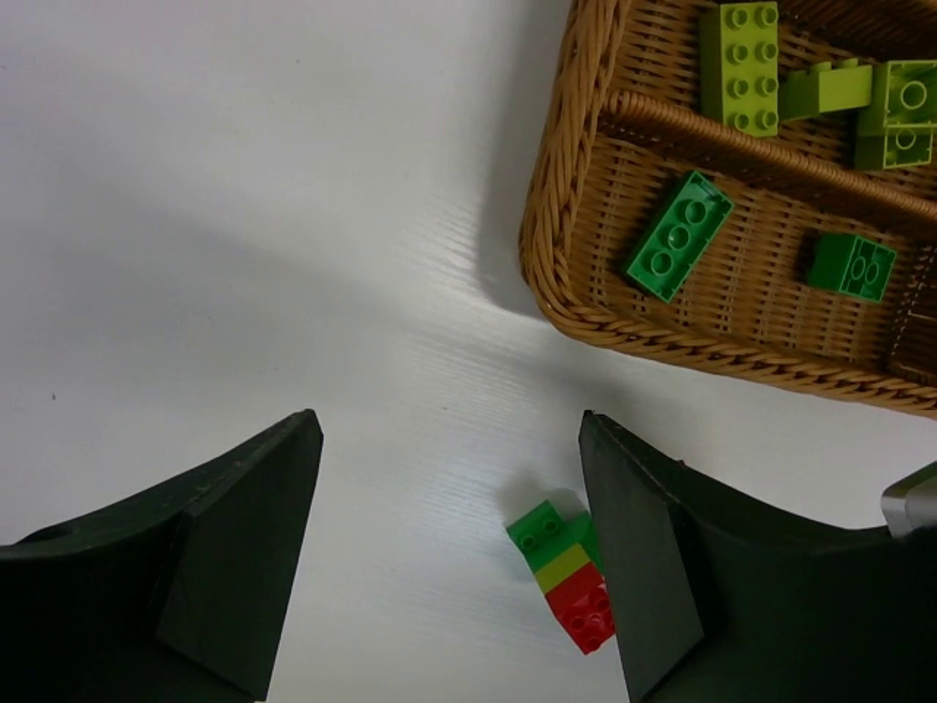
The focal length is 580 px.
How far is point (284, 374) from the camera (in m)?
0.300
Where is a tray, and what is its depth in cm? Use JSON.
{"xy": [625, 131], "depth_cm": 28.1}
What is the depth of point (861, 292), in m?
0.338
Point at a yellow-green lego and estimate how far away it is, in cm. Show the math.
Pixel: (824, 88)
Edge pixels: (820, 63), (829, 112)
Apparent span = sqrt((829 - 820)**2 + (112 - 63)**2) = 50 px
True span ~ 2.4 cm
Depth = focal length * true span / apparent span = 580 * 2.4 / 50 = 27.8 cm
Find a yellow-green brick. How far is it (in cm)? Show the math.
Pixel: (574, 557)
Edge pixels: (538, 585), (584, 551)
Apparent span = sqrt((584 - 538)**2 + (585 - 551)**2) = 57 px
True span ~ 3.2 cm
Depth = focal length * true span / apparent span = 580 * 3.2 / 57 = 32.6 cm
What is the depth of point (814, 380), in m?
0.299
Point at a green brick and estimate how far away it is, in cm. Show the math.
Pixel: (737, 32)
Edge pixels: (702, 69), (776, 69)
Apparent span = 776 - 702 = 74 px
True span ~ 3.6 cm
Depth = focal length * true span / apparent span = 580 * 3.6 / 74 = 28.2 cm
